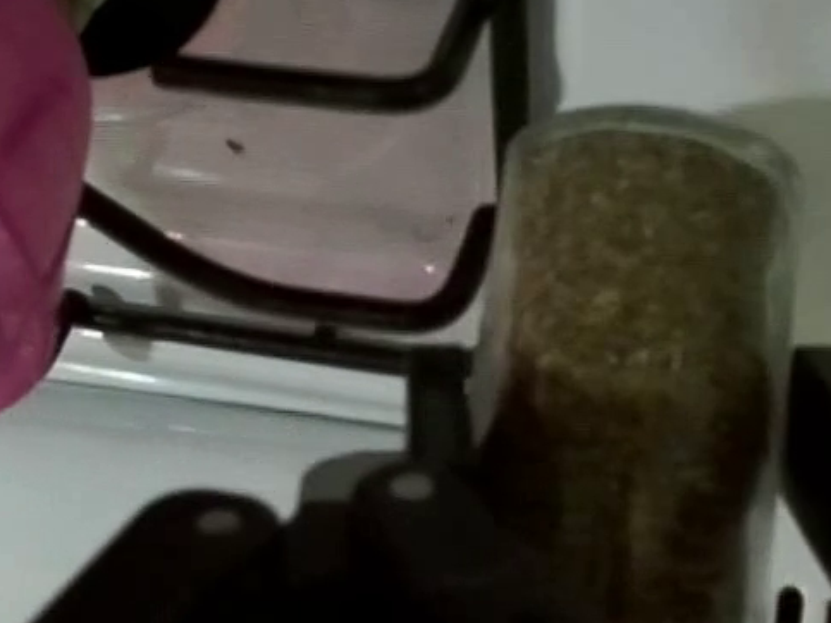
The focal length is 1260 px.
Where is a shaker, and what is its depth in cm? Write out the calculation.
Location: (635, 351)
Opposite edges: (468, 382), (785, 405)
Size in the image = √((785 − 468)² + (405 − 382)²) = 318 px
True size ≈ 3.7 cm
Distance from the camera = focal length × true size ÷ size in the image = 1260 × 3.7 ÷ 318 = 14.7 cm
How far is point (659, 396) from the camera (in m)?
0.140
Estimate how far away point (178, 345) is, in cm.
32.3
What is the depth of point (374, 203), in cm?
29.6
